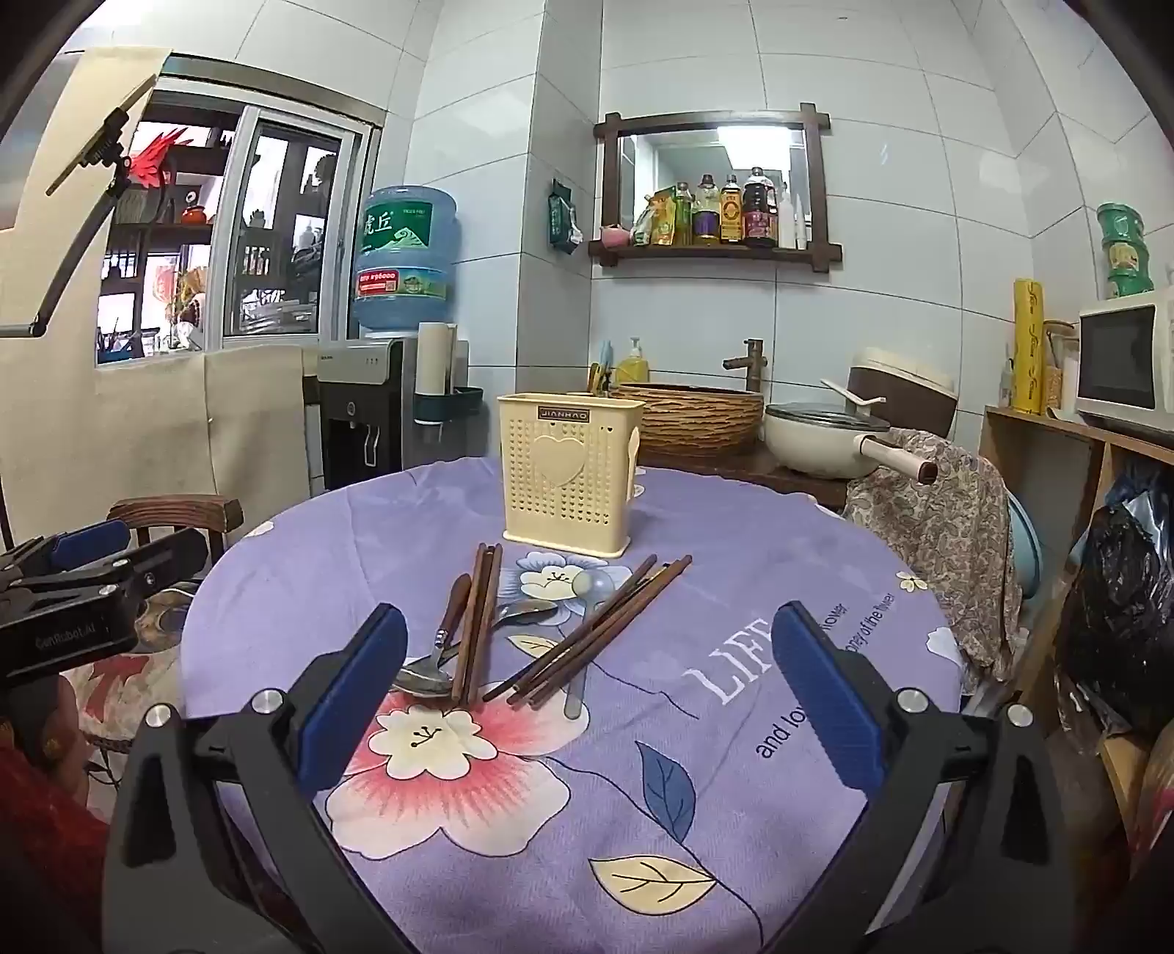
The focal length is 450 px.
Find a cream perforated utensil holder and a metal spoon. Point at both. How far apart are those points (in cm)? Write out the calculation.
Cream perforated utensil holder: pixel (569, 448), depth ≈ 44.3 cm
Metal spoon: pixel (593, 588), depth ≈ 39.3 cm
Gap in the image plane ≈ 12.8 cm
Depth gap = 44.3 - 39.3 = 5.0 cm
Distance = sqrt(gap in the image plane^2 + depth gap^2) = sqrt(12.8^2 + 5.0^2) = 13.7 cm
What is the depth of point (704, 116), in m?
1.065
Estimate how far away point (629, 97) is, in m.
1.187
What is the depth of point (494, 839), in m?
0.145
